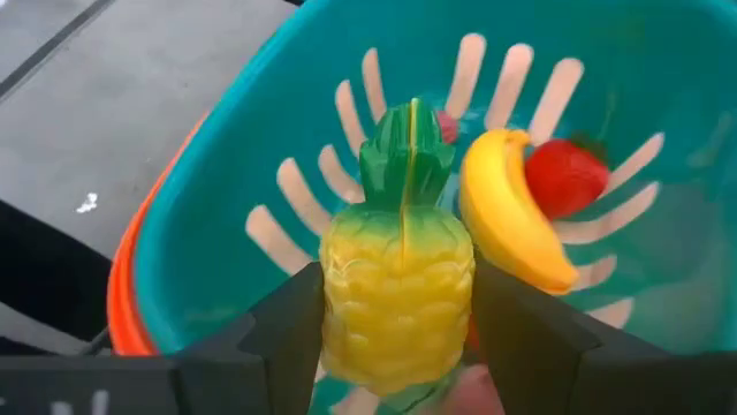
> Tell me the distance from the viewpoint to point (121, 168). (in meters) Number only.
1.194
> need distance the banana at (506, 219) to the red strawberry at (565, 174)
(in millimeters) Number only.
41
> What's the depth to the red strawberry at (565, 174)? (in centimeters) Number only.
17.4
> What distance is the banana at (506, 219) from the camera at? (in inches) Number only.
6.3
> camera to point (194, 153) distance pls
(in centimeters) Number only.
11.6
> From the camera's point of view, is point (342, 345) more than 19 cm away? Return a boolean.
false
